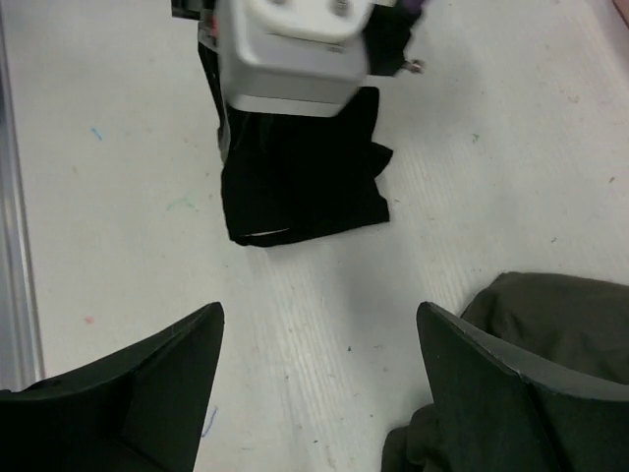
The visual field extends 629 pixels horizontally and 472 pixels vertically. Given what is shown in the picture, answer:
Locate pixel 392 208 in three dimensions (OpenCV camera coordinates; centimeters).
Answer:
(5.0, -2.4, 27.4)

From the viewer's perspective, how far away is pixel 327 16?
0.113 meters

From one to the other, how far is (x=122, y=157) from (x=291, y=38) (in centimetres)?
26.9

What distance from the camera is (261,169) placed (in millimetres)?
265

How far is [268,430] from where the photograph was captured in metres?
0.269

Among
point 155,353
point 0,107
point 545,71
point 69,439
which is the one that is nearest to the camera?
point 69,439

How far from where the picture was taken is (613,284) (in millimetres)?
227

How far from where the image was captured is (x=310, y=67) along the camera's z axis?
111mm

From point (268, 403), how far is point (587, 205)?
25.2cm

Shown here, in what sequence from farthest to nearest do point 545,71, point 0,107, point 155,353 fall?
point 0,107 → point 545,71 → point 155,353

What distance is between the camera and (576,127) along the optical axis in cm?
25.7

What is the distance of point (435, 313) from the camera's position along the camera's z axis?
0.414 ft

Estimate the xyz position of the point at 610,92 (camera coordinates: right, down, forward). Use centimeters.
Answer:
(19.3, -10.0, 25.5)

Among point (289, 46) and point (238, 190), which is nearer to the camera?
point (289, 46)

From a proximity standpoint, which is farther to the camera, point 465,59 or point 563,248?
point 465,59

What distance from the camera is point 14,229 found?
33.5 centimetres

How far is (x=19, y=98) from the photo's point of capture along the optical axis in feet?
1.176

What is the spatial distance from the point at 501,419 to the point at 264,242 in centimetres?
21.0

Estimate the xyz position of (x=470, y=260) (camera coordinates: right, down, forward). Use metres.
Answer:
(0.099, 0.012, 0.258)

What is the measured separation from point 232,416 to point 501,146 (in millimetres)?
268

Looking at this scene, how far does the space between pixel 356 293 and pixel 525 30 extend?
0.223 meters

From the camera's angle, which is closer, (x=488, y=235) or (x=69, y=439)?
(x=69, y=439)

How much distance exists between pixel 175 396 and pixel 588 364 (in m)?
0.214
